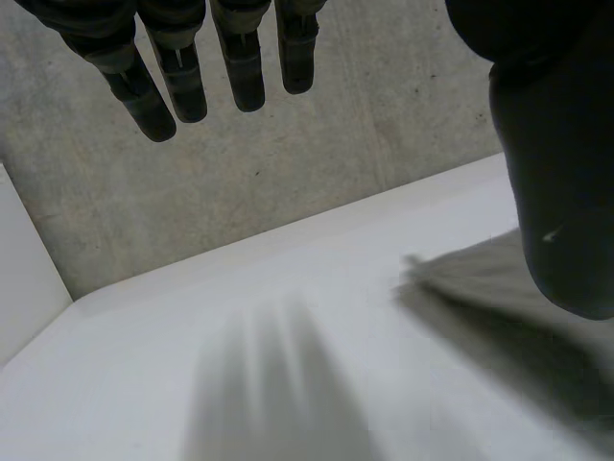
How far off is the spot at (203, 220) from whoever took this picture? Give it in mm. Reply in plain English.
641 millimeters.

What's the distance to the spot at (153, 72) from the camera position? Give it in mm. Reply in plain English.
About 578 millimeters.

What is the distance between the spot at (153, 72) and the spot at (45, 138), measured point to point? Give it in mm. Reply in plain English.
approx 195 millimeters

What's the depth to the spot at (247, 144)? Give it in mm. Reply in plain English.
I'd estimate 626 millimeters.

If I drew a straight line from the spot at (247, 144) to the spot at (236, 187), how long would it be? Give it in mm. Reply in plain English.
74 millimeters

